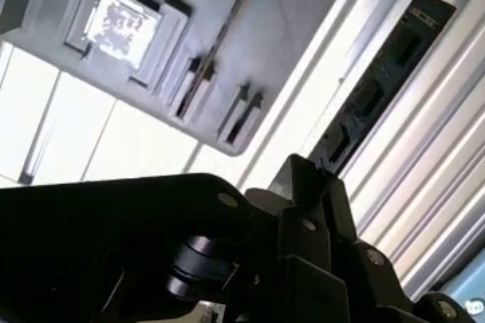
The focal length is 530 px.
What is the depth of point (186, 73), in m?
0.342
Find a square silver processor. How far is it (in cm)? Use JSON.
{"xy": [121, 28], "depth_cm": 31.8}
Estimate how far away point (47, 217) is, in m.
0.082
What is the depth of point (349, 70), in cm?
35.3
